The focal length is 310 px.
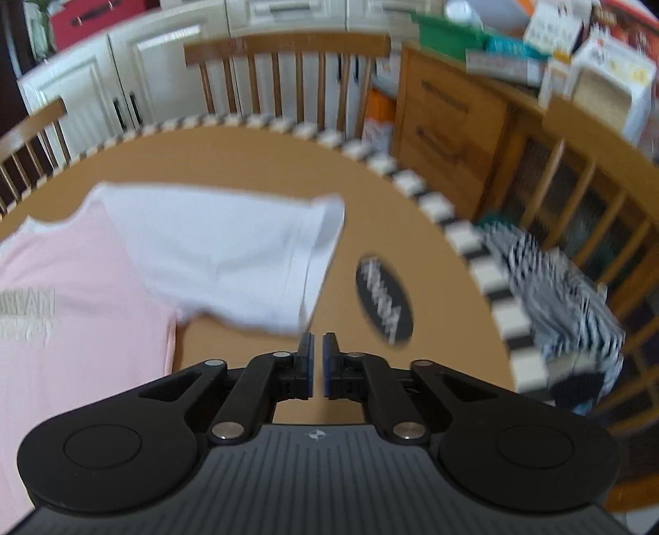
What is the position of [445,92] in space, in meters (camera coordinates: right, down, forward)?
(0.297, -0.438, 0.605)

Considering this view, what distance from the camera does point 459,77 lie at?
0.543m

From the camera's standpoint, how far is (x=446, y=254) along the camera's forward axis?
23.5 cm

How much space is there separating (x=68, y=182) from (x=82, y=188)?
0.067 metres

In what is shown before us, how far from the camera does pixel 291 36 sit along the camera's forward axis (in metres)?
0.495

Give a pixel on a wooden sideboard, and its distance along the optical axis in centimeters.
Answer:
[453, 124], 62.5 centimeters

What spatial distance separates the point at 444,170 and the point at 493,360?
0.668 metres

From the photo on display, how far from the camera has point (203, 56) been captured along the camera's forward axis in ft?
1.688

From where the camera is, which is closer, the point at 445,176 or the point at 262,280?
the point at 262,280

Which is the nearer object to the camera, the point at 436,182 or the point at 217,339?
the point at 217,339

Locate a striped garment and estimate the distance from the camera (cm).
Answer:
[556, 288], 26.3 cm

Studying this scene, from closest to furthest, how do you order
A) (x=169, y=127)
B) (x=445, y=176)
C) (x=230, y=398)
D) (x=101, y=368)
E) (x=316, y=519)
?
(x=316, y=519), (x=230, y=398), (x=101, y=368), (x=169, y=127), (x=445, y=176)

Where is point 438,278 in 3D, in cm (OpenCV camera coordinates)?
(8.7, 0.3, 21.9)

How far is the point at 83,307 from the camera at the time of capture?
19.7cm

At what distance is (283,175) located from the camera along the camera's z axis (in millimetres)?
307

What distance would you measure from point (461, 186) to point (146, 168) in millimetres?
675

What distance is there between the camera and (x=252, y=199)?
0.876 ft

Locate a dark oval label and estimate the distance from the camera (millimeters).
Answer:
(383, 305), 206 millimeters

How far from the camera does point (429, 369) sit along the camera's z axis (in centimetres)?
8.6

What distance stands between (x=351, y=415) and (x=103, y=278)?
0.223m
